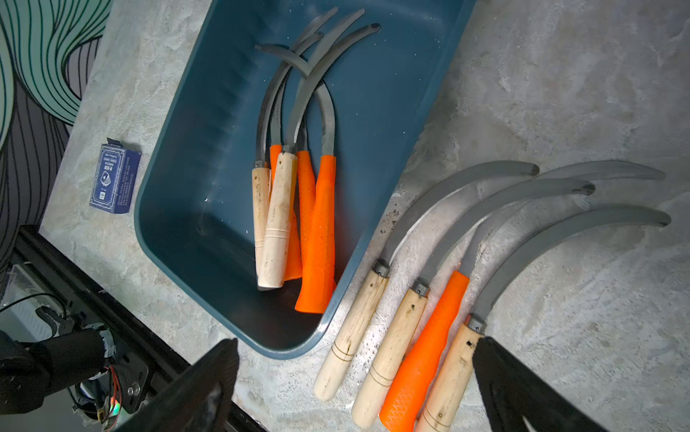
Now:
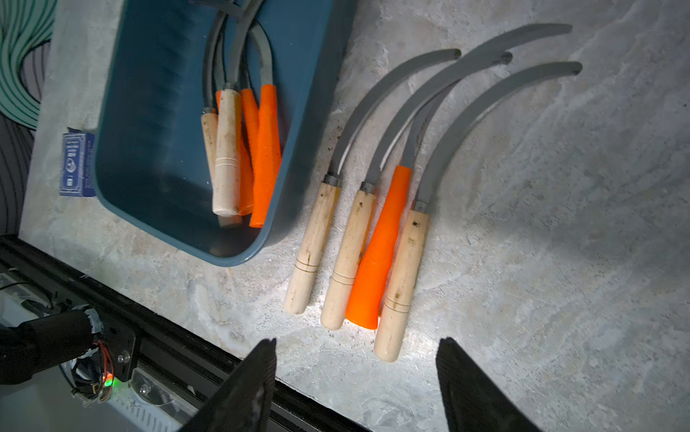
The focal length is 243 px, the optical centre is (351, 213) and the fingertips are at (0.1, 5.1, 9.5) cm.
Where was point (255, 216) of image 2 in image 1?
[302, 302]
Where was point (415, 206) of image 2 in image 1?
[471, 323]
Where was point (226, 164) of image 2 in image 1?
[278, 236]
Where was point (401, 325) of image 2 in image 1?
out of view
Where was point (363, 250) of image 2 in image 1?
[407, 352]
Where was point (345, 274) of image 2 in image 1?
[386, 375]
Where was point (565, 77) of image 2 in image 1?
[650, 226]
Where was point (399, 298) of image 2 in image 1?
[442, 417]
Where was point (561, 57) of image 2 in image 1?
[649, 204]
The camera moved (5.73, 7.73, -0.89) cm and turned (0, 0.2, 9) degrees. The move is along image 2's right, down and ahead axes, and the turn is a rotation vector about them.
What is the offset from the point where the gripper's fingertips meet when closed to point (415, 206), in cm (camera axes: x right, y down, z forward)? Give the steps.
In image 1: (471, 323)
Lens distortion: small, but non-square pixels can throw off triangulation
Estimated depth ~ 21.8 cm
Right of the camera = (x - centre x) * depth / focal length = (415 - 351) * 21.8 / 243 = 5.7 cm
Down from the camera = (y - centre y) * depth / focal length = (206 - 213) * 21.8 / 243 = -0.6 cm
Offset = (right, down, depth) - fingertips = (5.7, -0.6, 21.8) - (0.1, 5.1, 9.5) = (5.6, -5.7, 12.3) cm
If I closed now, would that point be between the fingertips? no
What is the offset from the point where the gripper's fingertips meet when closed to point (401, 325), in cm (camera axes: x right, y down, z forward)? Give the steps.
In image 1: out of view, so can't triangulate
Estimated depth ~ 21.3 cm
Right of the camera ~ 4.4 cm
Down from the camera ~ 9.2 cm
Offset = (right, down, depth) - fingertips = (4.4, 9.2, 21.3) - (0.1, 5.1, 9.5) = (4.3, 4.1, 11.8) cm
If I closed now, would that point be between the fingertips? no
